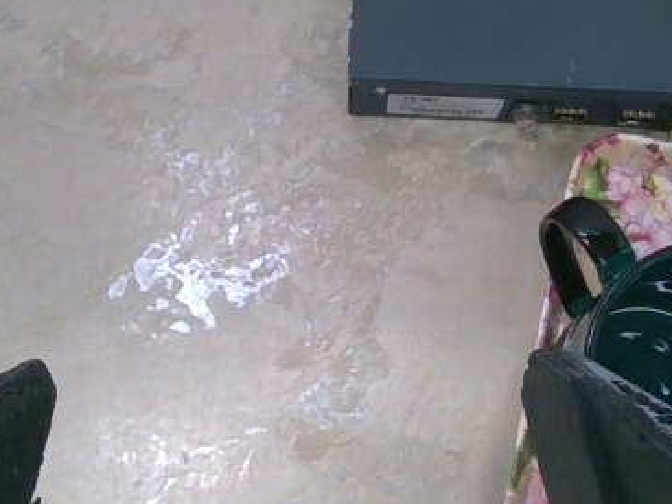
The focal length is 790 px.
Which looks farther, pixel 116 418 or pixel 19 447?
pixel 116 418

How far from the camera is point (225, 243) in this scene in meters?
0.351

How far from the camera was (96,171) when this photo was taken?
36.0 centimetres

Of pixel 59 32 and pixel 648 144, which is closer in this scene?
pixel 648 144

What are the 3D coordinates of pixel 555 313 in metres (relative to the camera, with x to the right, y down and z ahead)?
(0.094, 0.026, 0.338)

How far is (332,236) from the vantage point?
0.351 meters

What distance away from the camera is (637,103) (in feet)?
1.076

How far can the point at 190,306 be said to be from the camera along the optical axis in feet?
1.132

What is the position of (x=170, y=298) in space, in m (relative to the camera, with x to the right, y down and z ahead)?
(-0.072, 0.020, 0.346)

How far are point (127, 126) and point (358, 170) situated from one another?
0.355 feet

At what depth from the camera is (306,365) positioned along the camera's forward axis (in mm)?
338

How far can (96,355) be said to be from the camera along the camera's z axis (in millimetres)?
340

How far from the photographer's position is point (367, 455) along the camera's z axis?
0.329 m

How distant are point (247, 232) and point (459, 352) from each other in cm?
10.6

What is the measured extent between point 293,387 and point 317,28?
0.553ft

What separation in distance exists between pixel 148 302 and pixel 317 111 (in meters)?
0.115

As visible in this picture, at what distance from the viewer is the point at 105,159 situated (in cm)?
36.1

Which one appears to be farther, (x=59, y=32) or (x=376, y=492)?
(x=59, y=32)

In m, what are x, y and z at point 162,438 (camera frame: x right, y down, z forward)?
(-0.072, 0.078, 0.332)

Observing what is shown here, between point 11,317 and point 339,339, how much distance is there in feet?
0.468

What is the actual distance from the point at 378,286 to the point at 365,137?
7.0cm

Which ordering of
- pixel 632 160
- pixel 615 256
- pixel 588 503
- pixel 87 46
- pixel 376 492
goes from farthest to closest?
pixel 87 46 → pixel 632 160 → pixel 376 492 → pixel 615 256 → pixel 588 503

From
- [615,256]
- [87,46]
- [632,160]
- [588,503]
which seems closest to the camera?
[588,503]
